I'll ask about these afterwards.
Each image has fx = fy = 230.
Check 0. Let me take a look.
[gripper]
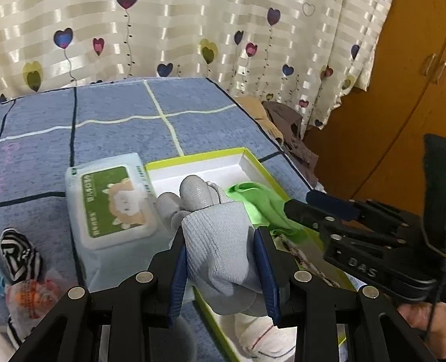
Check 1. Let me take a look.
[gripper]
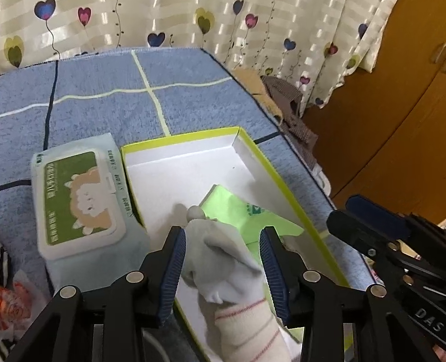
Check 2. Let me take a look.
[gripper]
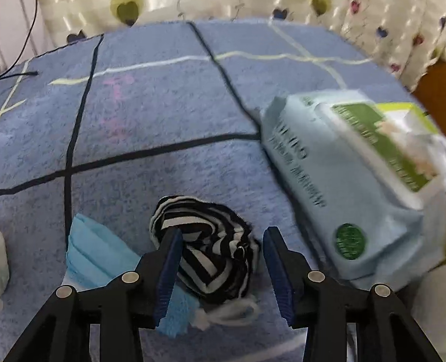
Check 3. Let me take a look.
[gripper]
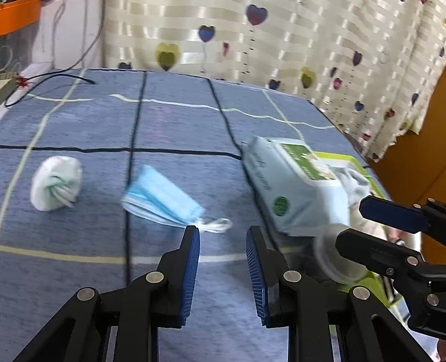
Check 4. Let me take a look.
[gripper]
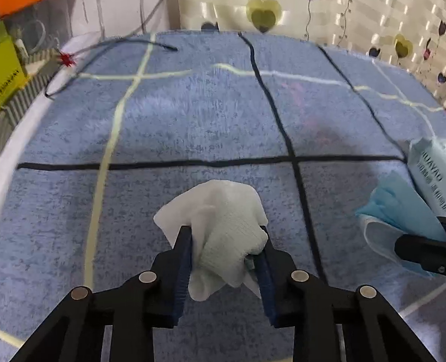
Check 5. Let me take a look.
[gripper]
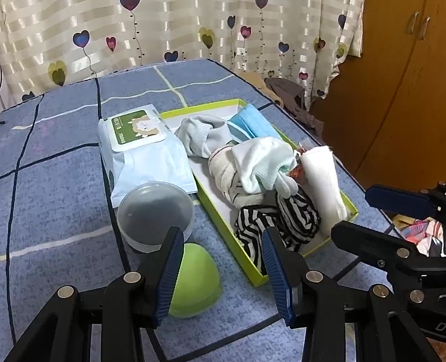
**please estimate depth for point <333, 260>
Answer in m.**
About 0.237 m

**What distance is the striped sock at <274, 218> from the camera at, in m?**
About 0.224 m

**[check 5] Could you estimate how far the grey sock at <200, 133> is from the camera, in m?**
About 0.281 m

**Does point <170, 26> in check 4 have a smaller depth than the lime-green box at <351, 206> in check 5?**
No

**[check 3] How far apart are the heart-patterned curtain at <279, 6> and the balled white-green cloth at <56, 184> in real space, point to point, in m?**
About 0.670 m

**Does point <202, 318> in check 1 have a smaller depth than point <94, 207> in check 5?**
Yes

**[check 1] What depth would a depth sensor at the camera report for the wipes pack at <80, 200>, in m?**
About 0.139 m

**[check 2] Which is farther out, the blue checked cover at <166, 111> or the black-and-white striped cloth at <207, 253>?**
The blue checked cover

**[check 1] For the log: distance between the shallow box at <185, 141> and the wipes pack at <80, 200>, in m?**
About 0.148 m

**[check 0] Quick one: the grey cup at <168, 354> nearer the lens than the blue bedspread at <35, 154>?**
Yes

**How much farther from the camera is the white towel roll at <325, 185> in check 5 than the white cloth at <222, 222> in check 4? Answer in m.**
0.141 m

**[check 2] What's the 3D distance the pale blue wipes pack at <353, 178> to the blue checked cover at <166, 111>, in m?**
About 0.170 m

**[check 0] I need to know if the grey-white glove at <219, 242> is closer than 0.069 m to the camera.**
No

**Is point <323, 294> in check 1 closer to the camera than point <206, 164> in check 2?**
Yes

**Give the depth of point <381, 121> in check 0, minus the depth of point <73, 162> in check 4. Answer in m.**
0.577 m

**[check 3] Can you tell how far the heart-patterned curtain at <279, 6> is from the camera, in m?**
About 0.498 m

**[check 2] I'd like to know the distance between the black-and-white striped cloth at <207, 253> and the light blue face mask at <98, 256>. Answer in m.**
About 0.058 m

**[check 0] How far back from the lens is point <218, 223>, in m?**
About 0.110 m

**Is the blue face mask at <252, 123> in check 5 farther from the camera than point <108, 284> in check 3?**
Yes

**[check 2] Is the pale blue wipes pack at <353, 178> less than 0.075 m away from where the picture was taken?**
No

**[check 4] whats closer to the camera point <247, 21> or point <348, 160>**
Point <348, 160>

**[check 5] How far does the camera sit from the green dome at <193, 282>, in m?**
About 0.156 m

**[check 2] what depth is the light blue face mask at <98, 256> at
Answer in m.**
About 0.102 m

